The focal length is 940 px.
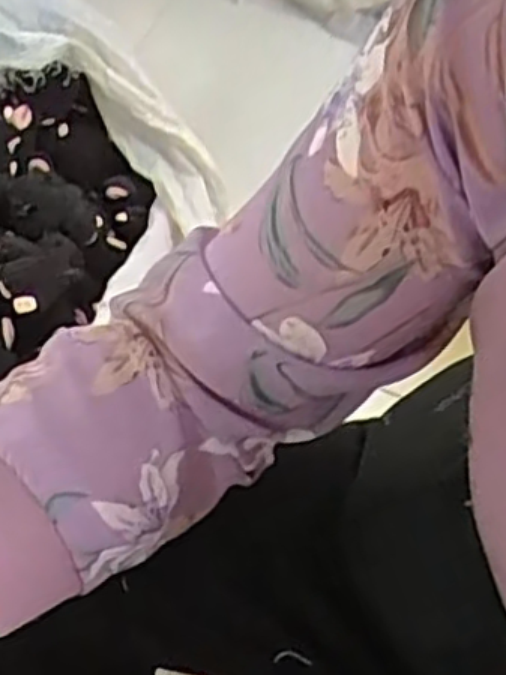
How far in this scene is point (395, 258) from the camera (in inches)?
13.63

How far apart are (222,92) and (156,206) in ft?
1.33

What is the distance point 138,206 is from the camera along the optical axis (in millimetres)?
1064

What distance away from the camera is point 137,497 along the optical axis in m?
0.39

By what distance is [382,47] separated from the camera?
33.1 centimetres

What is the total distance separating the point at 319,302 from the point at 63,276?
0.66 m

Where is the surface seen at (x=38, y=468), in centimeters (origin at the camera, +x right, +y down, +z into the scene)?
(-8.6, 5.2, 36.5)

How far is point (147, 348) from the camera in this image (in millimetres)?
403

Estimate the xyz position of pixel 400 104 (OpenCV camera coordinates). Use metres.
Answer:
(0.047, -0.075, 0.323)

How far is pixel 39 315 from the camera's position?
3.120 ft

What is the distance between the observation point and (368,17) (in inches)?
55.14

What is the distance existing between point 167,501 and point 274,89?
1.12 metres

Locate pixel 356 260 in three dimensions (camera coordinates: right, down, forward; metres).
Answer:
(0.036, -0.027, 0.350)

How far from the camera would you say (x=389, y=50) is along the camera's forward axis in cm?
32.9

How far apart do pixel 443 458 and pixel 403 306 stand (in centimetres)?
12.1

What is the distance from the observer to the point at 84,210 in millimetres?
1037
